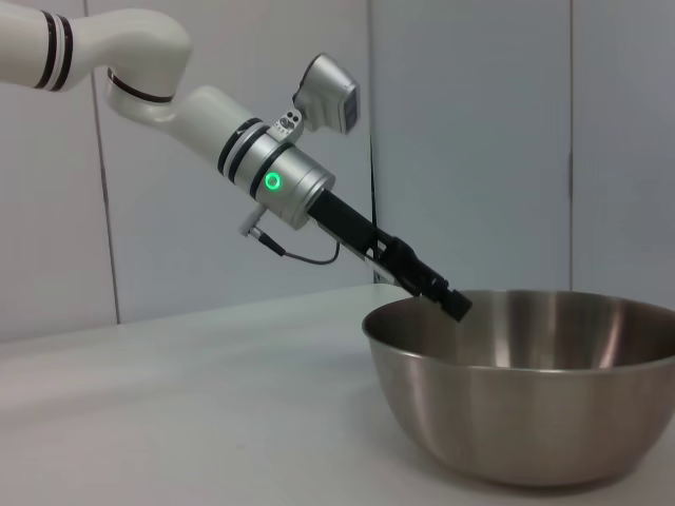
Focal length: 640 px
Camera-to-point (573, 93) range? Roughly is fine. Write numbers in words.

Twenty-seven inches

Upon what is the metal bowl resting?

The metal bowl is resting on a white surface.

How far off is point (312, 463) from whoever took this picture? Roughly is fine. Write numbers in words.

Eighteen inches

Which is at less depth: point (437, 440) or point (239, 62)?

Point (437, 440)

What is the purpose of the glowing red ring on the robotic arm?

The glowing ring is green, not red.

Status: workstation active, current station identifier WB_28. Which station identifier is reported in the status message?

The reported station identifier is WB_28.

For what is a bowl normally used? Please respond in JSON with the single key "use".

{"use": "holding or mixing food and other contents"}

Can you tell if the bowl at (526, 406) is closer to the camera than point (272, 401)?

Yep

